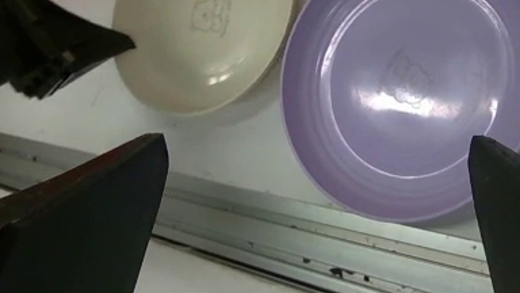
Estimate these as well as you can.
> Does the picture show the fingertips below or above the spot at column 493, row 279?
Above
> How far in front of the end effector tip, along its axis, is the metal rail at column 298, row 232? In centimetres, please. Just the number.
9.7
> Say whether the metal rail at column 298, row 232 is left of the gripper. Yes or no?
Yes
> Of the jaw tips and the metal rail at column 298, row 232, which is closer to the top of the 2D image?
The jaw tips
